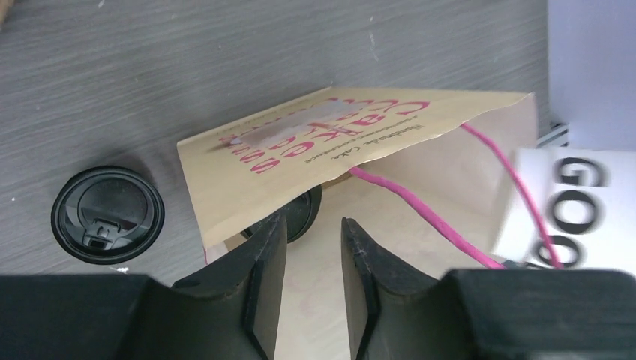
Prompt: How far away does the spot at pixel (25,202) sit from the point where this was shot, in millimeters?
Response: Roughly 326mm.

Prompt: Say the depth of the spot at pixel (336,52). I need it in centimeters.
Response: Roughly 42.9cm.

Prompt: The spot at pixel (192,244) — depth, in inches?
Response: Roughly 16.0in.

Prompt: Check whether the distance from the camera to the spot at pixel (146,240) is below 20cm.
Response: No.

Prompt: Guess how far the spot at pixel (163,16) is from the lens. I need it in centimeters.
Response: Roughly 34.0cm.

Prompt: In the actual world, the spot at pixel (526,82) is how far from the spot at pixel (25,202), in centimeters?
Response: Roughly 76.2cm.

